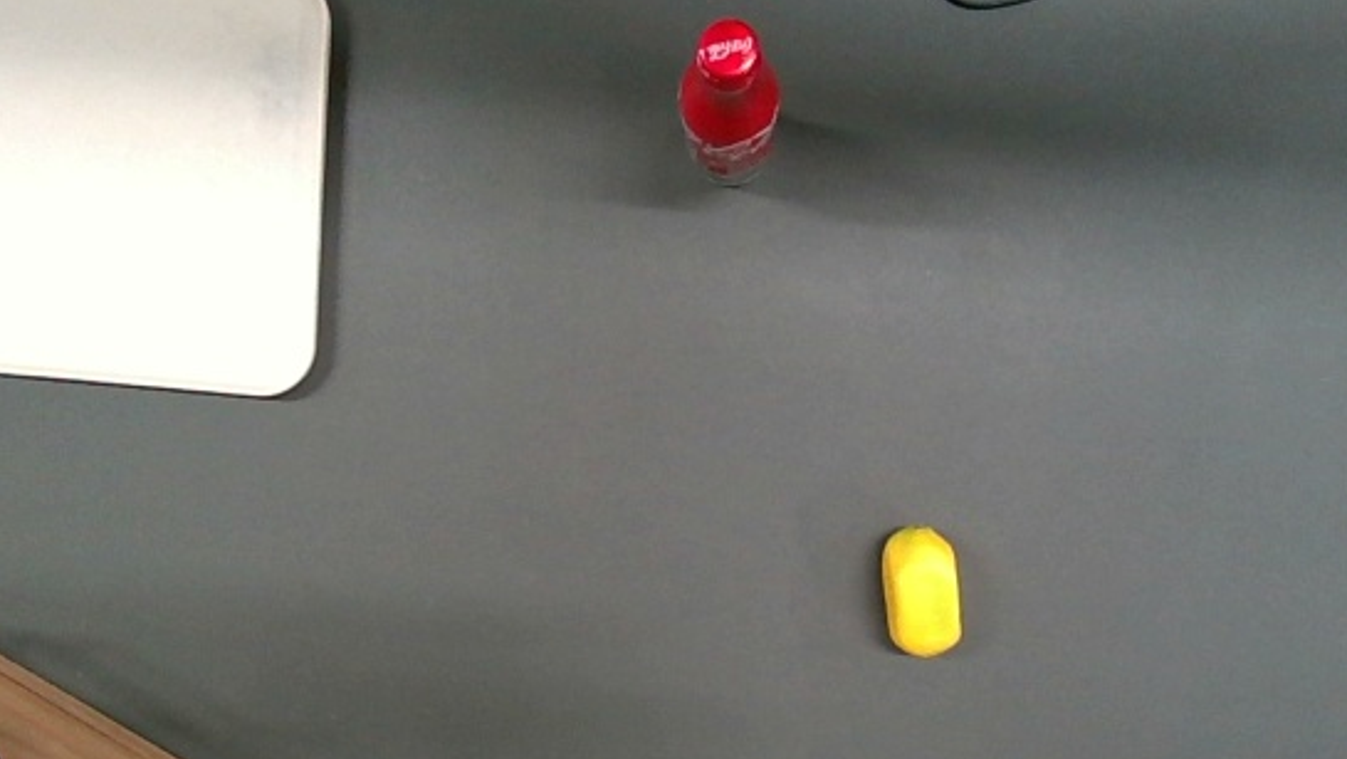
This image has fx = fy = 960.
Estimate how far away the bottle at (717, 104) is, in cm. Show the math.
Physical size ≈ 4.8 cm
Edge pixels: (681, 115), (776, 88)
Size in the image = √((776 − 681)² + (115 − 88)²) = 99 px
Distance = focal length × physical size ÷ size in the image = 960 × 4.8 ÷ 99 = 46.5 cm
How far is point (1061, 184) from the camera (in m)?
0.597
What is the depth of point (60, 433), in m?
0.617
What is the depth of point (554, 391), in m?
0.612
